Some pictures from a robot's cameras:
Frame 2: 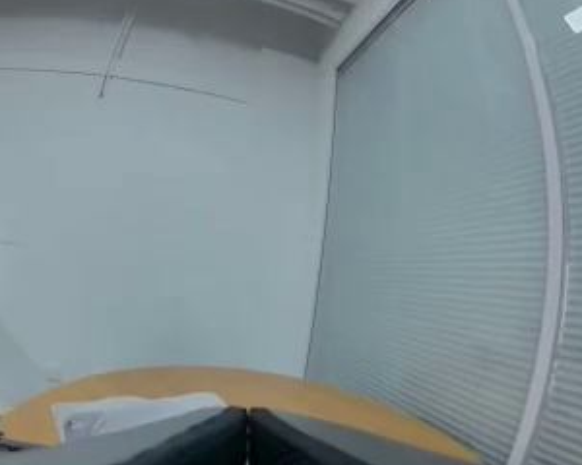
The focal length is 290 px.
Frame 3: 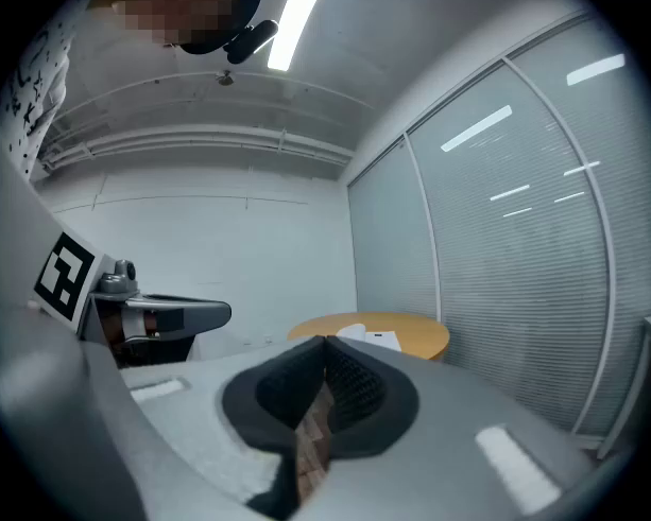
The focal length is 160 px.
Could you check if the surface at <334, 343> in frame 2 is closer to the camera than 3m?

Yes.

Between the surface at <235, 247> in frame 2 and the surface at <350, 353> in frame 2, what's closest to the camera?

The surface at <350, 353> in frame 2.

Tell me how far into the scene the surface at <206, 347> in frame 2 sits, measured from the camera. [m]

Approx. 1.47m.

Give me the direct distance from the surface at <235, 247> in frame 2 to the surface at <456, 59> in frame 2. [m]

Approx. 1.32m.

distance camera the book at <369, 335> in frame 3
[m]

Approx. 0.83m.

